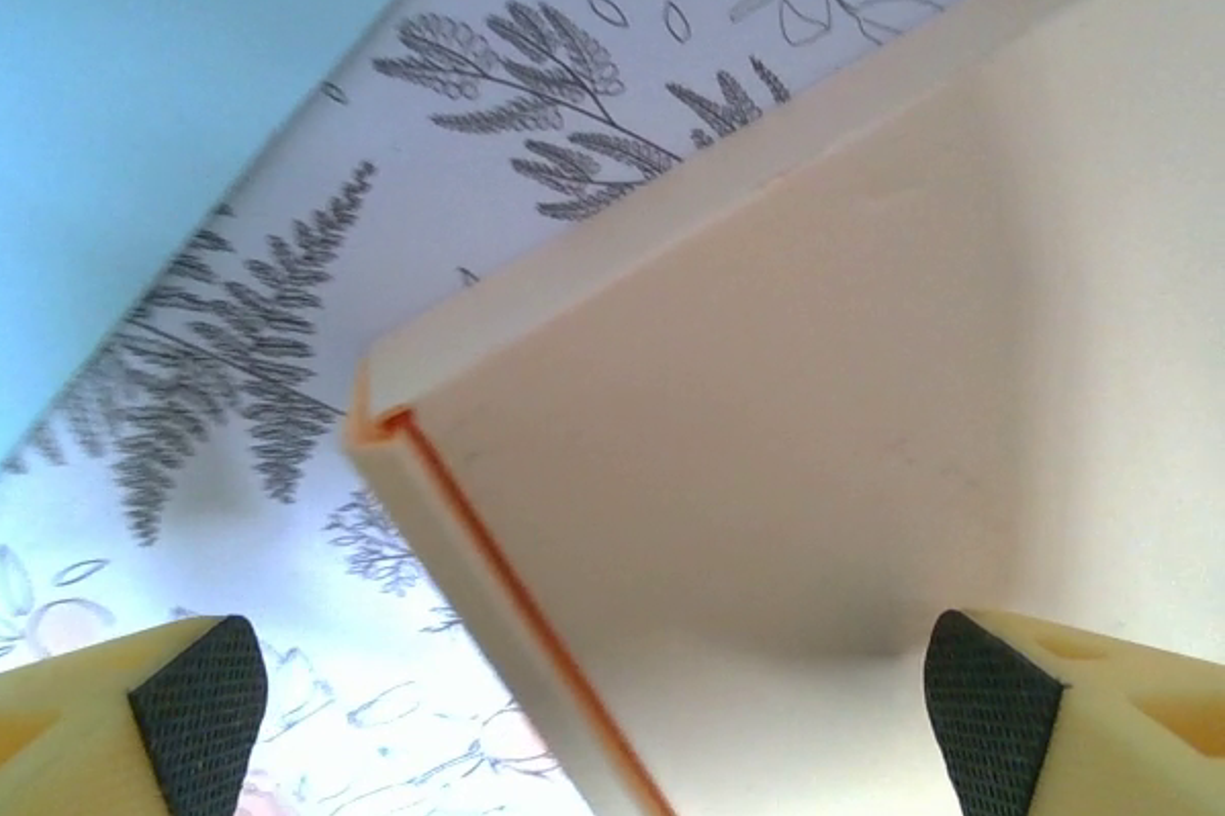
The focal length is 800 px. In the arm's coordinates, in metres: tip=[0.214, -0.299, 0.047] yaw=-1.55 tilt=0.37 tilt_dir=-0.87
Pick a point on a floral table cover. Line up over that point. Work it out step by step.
Floral table cover: pixel (614, 19)
Where the gripper would land: (528, 531)
Error right in the picture ≈ 0.015 m
Error up in the picture ≈ 0.076 m
Picture right, in the arm's axes = (cos(yaw), sin(yaw)) = (cos(-1.55), sin(-1.55)) = (0.021, -1.000)
Picture up, in the arm's axes = (-sin(yaw), cos(yaw)) = (1.000, 0.021)
Move = error right × picture right + error up × picture up = 0.015 × (0.021, -1.000) + 0.076 × (1.000, 0.021) = (0.076, -0.013) m
Target = tip + move = (0.214, -0.299) + (0.076, -0.013) = (0.290, -0.312) m
Length of the move = √(0.076² + (-0.013)²) = 0.077 m
Lined up before the move (within 0.02 m)? 0.077 ≥ 0.02, so no
